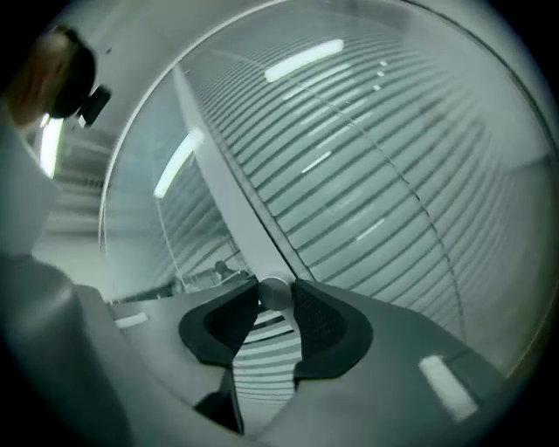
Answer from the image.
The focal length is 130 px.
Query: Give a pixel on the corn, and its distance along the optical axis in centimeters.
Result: not found
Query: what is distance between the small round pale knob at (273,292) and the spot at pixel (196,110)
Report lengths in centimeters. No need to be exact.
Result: 30 cm
